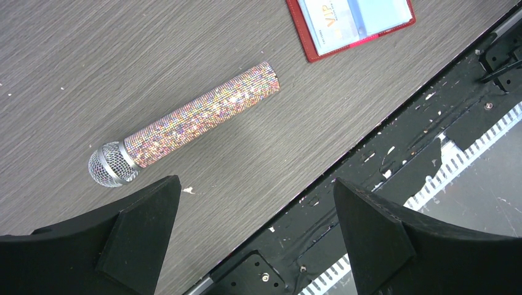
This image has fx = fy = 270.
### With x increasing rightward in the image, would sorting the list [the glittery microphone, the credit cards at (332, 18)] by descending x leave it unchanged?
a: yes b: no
b

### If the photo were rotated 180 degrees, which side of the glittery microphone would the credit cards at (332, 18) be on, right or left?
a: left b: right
a

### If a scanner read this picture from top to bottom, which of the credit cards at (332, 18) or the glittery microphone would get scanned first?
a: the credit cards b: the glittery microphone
a

